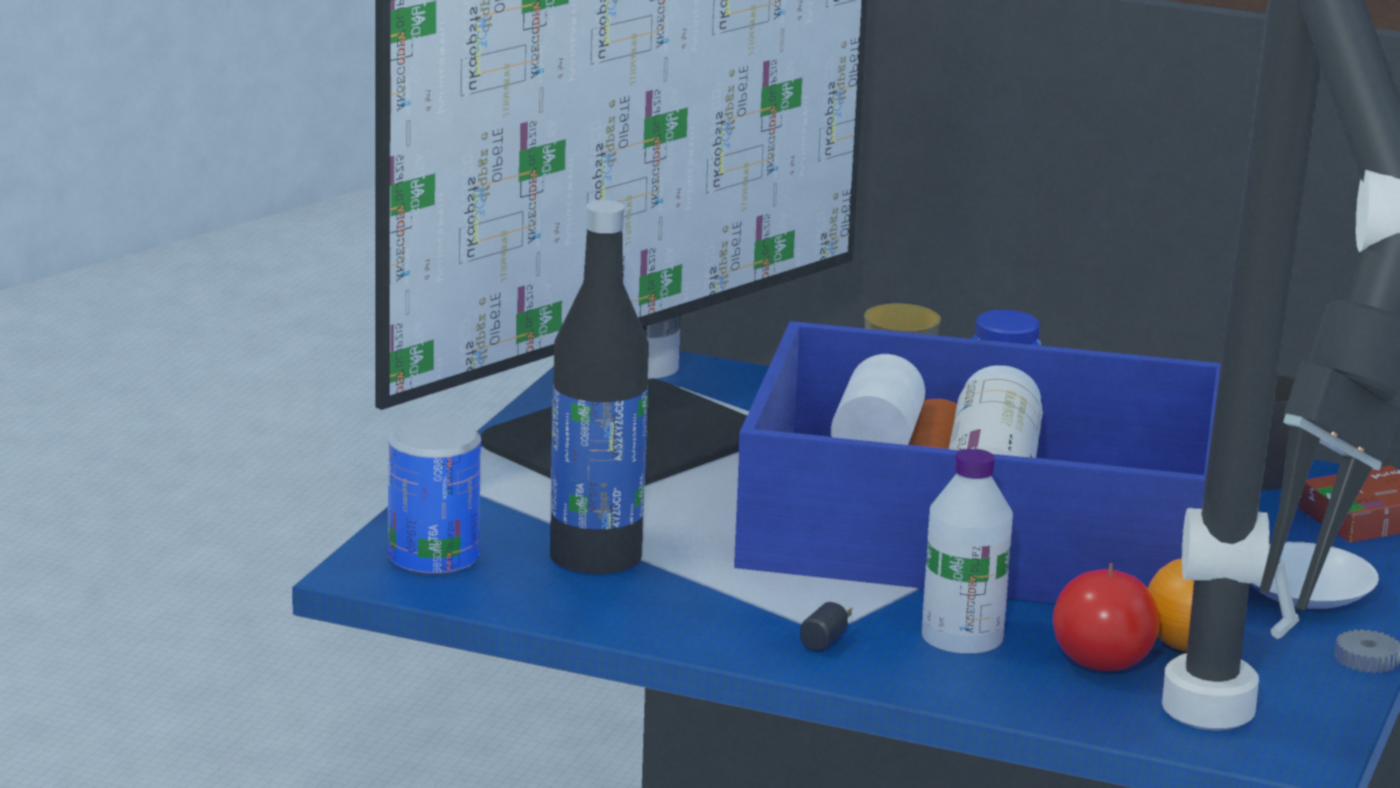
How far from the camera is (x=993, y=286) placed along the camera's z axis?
3354 mm

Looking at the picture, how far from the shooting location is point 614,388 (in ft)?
8.949

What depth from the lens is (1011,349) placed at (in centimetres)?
296.1

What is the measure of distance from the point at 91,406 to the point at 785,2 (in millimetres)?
2300

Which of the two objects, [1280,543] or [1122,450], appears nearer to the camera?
[1280,543]

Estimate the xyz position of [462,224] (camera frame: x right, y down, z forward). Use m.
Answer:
(-0.194, -0.139, 2.819)

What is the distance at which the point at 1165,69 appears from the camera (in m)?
3.217

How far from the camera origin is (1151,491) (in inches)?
106.93

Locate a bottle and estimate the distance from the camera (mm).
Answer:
[599,412], 2733 mm

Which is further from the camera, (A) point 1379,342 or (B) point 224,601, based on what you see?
(B) point 224,601

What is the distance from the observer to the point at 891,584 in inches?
109.68

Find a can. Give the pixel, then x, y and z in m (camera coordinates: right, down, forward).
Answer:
(434, 496), at (-0.212, 0.082, 2.746)

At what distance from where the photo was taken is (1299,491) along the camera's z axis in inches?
85.95

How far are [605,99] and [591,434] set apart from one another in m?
0.320

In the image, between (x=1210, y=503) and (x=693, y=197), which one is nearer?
(x=1210, y=503)

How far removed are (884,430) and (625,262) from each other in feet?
0.949

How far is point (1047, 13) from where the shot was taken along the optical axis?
3.239 m

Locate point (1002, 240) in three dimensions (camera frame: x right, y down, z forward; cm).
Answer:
(29.3, -14.9, 333.4)

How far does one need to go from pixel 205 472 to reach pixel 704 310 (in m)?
1.568
